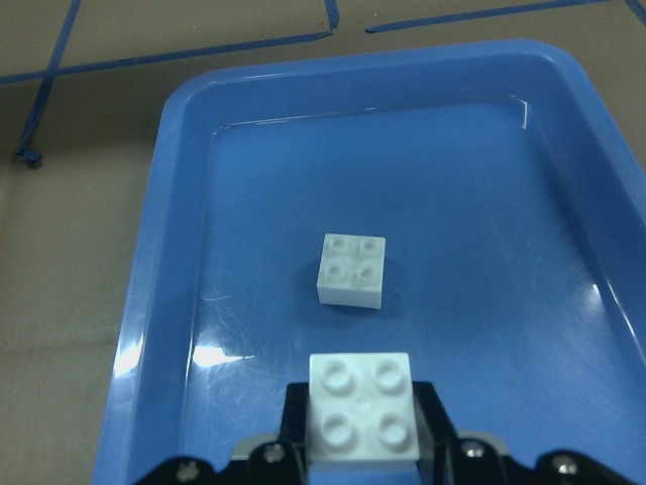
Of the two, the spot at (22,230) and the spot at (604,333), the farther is the spot at (22,230).
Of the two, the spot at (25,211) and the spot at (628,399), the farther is the spot at (25,211).
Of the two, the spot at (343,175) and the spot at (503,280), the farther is the spot at (343,175).
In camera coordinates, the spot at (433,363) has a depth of 0.214 m.
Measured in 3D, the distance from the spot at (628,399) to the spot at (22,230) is 0.332 m.
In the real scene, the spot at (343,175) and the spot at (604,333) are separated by 0.159 m, point to point.
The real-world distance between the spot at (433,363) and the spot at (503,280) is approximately 0.058 m.
